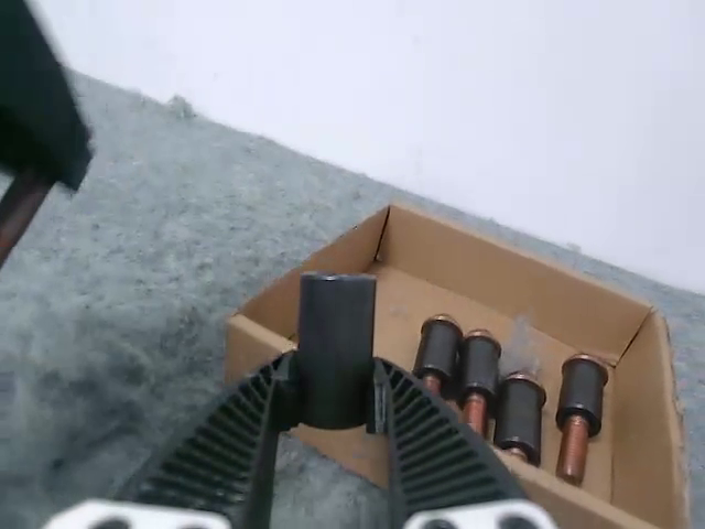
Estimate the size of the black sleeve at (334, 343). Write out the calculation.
True size ≈ 3.6 cm
Edge pixels: (333, 429), (336, 275)
Apparent size = √((336 - 333)² + (429 - 275)²) = 154 px
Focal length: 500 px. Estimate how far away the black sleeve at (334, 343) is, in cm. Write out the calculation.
Depth = focal length · true size / apparent size = 500 · 3.6 / 154 = 11.7 cm
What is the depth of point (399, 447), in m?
0.091
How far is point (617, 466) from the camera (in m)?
0.203
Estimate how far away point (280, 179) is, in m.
0.411
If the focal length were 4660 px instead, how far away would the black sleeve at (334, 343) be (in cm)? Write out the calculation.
Depth = focal length · true size / apparent size = 4660 · 3.6 / 154 = 108.9 cm
